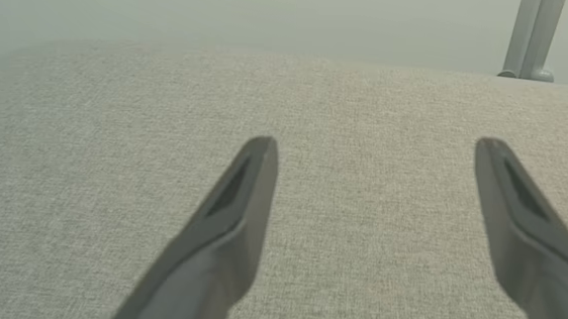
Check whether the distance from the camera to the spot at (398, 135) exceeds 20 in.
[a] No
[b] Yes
[a]
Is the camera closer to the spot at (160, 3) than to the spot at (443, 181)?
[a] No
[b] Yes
[a]
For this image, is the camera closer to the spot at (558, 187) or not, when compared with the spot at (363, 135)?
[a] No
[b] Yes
[b]
